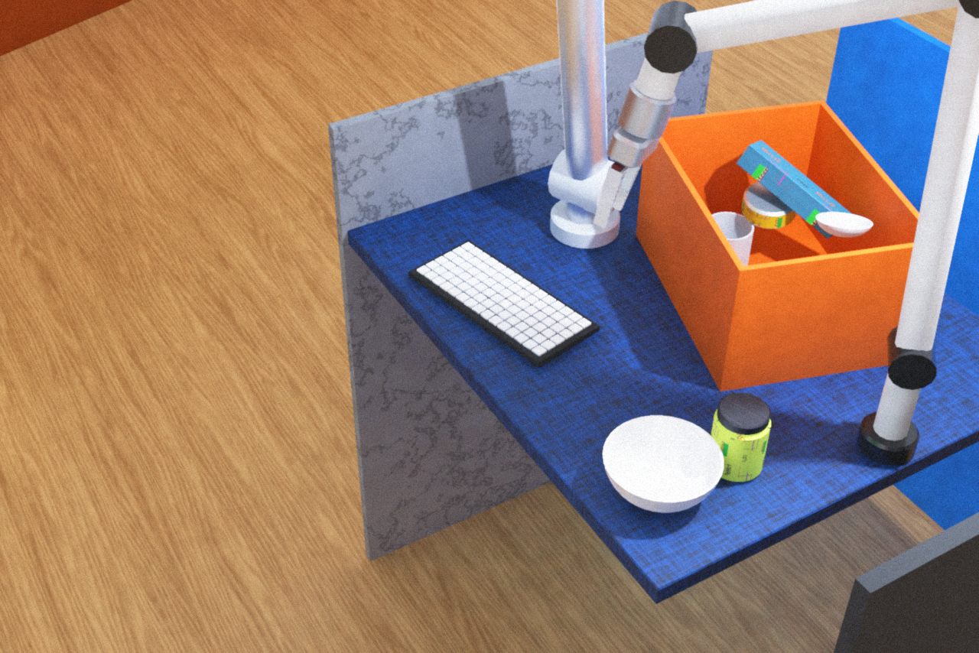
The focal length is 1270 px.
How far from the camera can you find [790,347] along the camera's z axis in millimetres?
1825

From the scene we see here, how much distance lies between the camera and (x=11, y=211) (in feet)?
12.102

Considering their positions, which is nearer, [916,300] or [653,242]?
[916,300]

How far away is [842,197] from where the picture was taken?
6.635 ft

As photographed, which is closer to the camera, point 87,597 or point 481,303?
point 481,303

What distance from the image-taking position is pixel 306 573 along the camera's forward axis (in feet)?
8.767

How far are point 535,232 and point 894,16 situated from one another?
882 millimetres

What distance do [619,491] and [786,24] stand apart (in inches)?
24.23

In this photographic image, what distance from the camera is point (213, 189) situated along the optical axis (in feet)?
12.406

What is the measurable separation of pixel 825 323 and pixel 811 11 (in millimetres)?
558

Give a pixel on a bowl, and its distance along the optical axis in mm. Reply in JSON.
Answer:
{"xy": [662, 462], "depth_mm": 1731}

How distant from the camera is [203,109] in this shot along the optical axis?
413.6cm

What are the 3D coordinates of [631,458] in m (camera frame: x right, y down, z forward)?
(0.192, 0.179, 1.725)

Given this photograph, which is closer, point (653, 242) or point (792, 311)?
point (792, 311)

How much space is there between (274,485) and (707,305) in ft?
4.428

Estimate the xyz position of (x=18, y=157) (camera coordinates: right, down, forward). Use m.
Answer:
(-1.447, -0.521, 3.913)

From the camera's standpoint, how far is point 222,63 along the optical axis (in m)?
4.378

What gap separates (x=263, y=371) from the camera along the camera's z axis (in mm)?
3161
